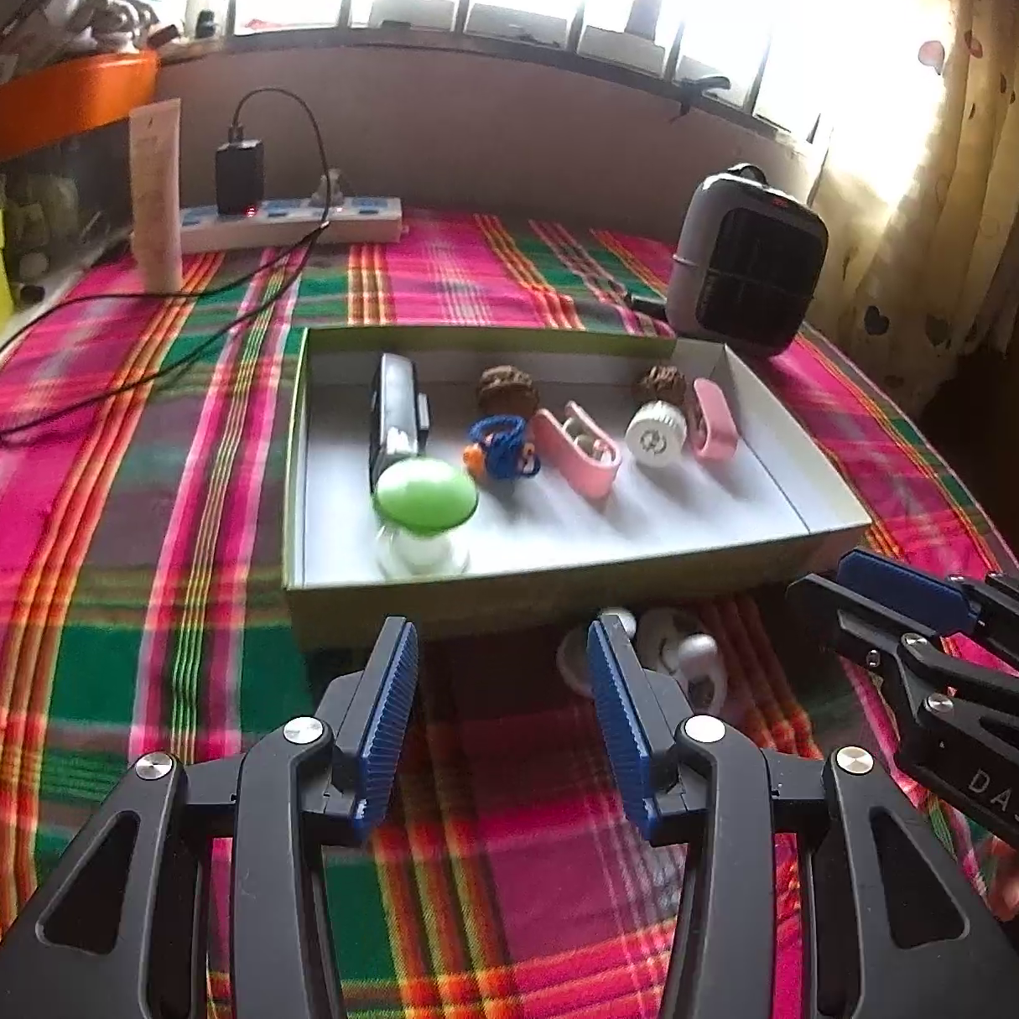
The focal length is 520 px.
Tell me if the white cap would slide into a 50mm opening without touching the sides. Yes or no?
Yes
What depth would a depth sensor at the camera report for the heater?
310mm
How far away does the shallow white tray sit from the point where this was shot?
241mm
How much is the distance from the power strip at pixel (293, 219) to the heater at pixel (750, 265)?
368mm
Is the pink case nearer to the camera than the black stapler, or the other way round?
The black stapler
